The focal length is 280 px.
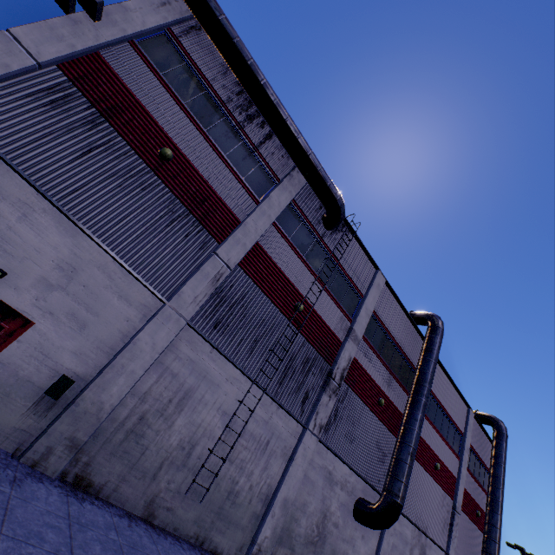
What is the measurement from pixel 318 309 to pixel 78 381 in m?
9.69

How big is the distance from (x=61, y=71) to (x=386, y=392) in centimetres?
1975

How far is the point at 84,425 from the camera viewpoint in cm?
727

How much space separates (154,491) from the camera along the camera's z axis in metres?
8.25

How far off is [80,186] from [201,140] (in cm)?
471

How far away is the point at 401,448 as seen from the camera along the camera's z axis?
13.9 metres

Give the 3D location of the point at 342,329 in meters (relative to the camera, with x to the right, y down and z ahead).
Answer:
(3.38, 2.70, 14.51)

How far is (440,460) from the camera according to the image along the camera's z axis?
1919 centimetres

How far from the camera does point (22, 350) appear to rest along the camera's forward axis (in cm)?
687

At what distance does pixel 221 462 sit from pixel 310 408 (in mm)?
4494

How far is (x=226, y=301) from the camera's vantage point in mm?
10555

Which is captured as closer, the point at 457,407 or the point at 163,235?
the point at 163,235

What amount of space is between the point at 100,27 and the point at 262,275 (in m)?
9.75

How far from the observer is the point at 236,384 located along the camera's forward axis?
10.3 meters

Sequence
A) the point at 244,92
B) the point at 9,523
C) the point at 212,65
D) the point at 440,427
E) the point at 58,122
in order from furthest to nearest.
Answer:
the point at 440,427 > the point at 244,92 > the point at 212,65 > the point at 58,122 > the point at 9,523

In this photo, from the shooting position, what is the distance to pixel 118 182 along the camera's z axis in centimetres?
873

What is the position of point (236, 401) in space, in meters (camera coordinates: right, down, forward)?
(-1.52, 4.60, 10.26)

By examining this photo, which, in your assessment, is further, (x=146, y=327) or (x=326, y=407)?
(x=326, y=407)

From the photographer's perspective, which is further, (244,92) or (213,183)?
(244,92)

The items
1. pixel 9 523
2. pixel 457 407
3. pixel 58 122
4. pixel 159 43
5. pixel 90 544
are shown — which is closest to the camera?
pixel 9 523

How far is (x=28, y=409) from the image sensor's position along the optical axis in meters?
6.80

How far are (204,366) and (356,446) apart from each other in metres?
9.57

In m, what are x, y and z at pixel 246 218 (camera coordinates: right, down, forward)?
(-1.26, -2.40, 11.39)
